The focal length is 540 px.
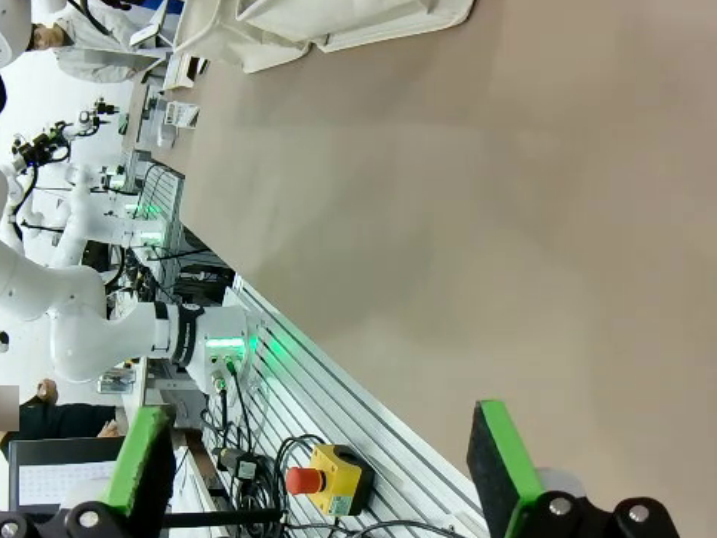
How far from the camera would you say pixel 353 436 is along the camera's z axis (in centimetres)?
73.7

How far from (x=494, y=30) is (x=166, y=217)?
205.0 centimetres

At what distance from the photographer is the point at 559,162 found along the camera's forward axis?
0.319m

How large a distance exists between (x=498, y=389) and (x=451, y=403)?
1.82 inches

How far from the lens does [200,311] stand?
1.077 metres

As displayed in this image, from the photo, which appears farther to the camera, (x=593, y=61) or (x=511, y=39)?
(x=511, y=39)

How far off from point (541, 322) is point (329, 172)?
32.2cm

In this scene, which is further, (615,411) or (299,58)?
(299,58)

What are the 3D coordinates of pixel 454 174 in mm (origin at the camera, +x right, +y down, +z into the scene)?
(74, -73, 403)

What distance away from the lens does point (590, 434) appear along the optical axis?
10.81 inches

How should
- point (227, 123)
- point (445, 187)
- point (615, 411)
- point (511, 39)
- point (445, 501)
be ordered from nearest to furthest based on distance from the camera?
point (615, 411)
point (511, 39)
point (445, 187)
point (445, 501)
point (227, 123)

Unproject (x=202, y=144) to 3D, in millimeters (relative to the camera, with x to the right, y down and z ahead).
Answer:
(-322, -260, 1062)

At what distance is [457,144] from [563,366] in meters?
0.191

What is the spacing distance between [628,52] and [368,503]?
2.033 ft

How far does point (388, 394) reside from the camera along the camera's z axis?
1.432 ft

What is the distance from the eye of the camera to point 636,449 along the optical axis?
24.9 centimetres

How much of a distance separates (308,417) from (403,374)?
472mm

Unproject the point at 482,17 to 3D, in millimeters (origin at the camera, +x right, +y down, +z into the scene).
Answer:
(101, -201, 389)

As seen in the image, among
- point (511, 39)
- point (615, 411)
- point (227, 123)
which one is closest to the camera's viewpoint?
point (615, 411)

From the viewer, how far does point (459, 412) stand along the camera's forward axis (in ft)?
1.198

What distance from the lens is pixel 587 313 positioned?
0.954 feet

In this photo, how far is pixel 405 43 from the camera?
0.479 metres

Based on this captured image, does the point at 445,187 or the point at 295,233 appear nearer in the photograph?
the point at 445,187
